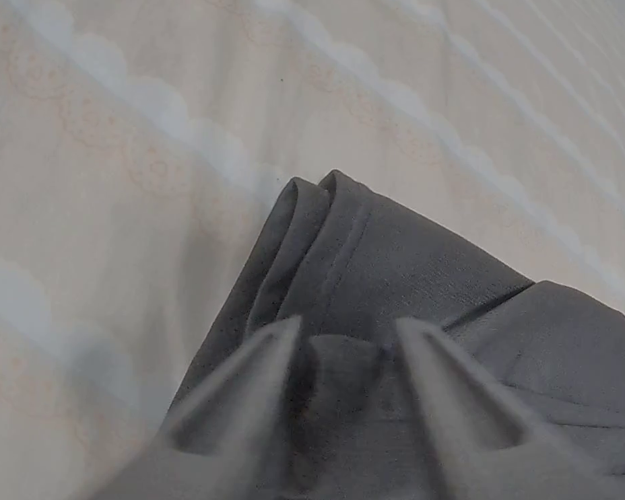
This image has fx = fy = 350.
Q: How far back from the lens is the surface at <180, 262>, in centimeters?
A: It's roughly 11.0 cm from the lens.
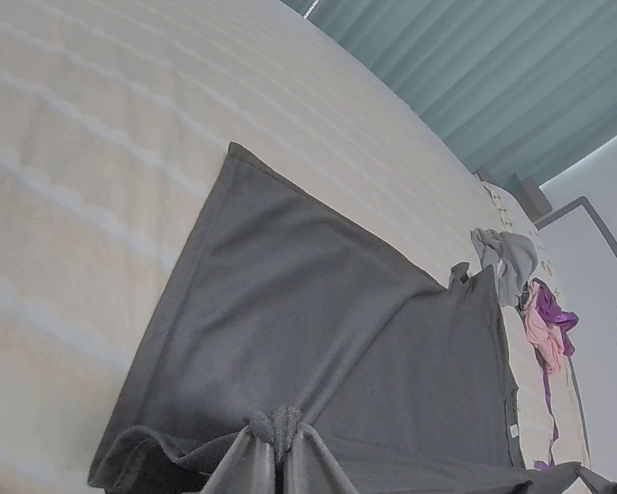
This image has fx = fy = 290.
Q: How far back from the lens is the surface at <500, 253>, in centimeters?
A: It's roughly 68.4 cm from the lens.
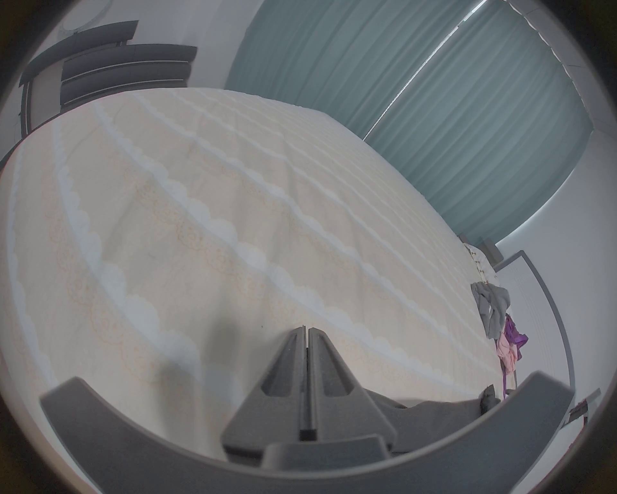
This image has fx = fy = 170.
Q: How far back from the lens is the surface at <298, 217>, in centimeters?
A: It's roughly 17.1 cm from the lens.
